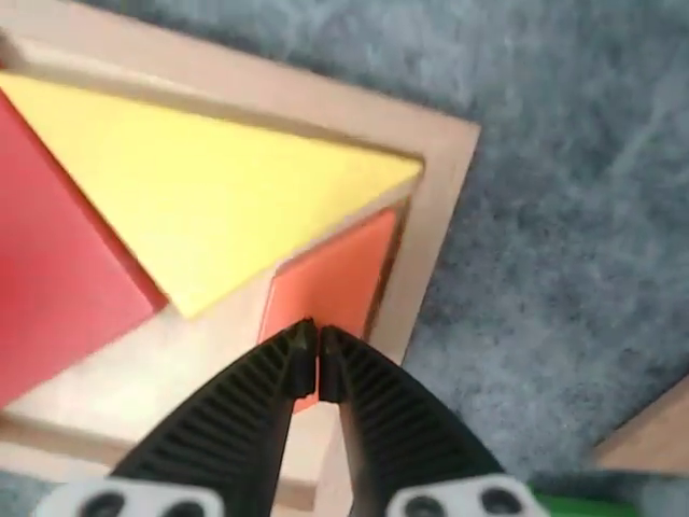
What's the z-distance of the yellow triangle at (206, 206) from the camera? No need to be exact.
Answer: Approx. 11 cm.
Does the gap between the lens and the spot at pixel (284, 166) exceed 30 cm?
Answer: No.
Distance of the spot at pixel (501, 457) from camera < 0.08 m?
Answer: No.
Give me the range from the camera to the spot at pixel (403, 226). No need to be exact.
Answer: Approx. 12 cm.
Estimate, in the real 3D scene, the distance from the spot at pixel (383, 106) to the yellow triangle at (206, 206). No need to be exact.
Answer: Approx. 5 cm.
